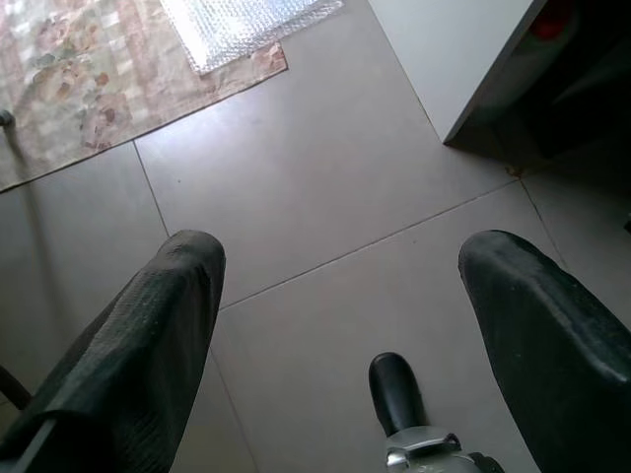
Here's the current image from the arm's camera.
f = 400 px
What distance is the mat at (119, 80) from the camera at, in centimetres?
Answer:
74.5 cm or so.
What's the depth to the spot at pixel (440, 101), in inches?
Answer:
It's 24.0 in away.
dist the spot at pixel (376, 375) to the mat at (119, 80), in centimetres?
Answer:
~70.6 cm
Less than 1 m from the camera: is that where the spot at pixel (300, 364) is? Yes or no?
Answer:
yes
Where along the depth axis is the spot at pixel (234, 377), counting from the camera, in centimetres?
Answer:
Somewhere near 66.4 cm.
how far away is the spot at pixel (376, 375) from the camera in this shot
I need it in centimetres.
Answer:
The camera is 62.7 cm from the spot at pixel (376, 375).
